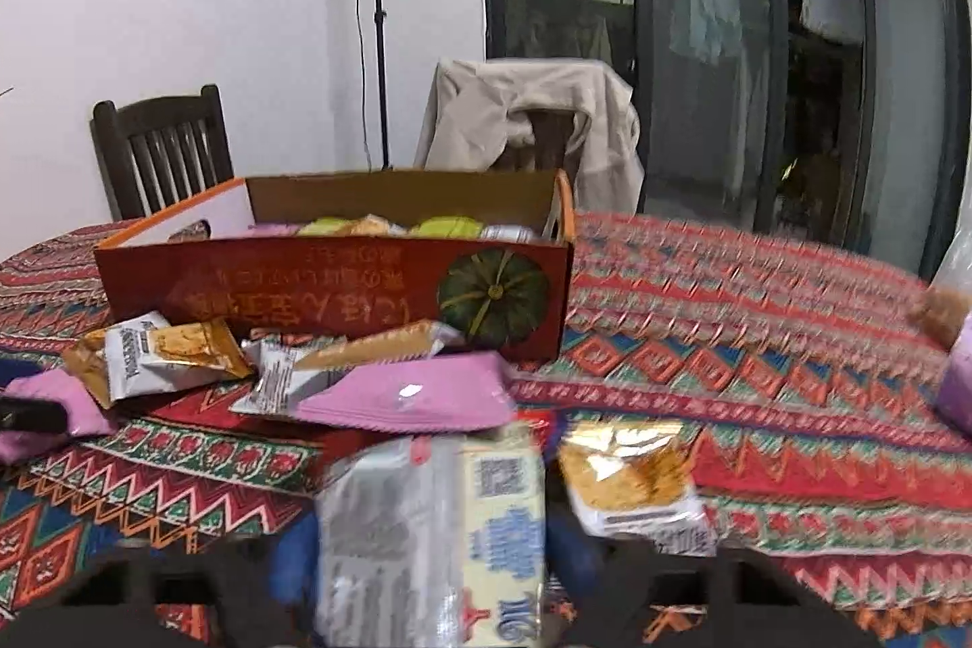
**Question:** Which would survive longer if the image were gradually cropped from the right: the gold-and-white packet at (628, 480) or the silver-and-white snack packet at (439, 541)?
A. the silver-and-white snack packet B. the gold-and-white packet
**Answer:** A

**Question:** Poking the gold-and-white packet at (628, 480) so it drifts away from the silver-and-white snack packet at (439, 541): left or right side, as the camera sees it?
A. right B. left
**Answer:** B

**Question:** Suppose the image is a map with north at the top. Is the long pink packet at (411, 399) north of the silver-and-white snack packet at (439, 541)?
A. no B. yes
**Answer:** B

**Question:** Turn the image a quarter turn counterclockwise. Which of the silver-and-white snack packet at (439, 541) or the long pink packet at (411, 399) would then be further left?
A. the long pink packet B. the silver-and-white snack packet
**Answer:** A

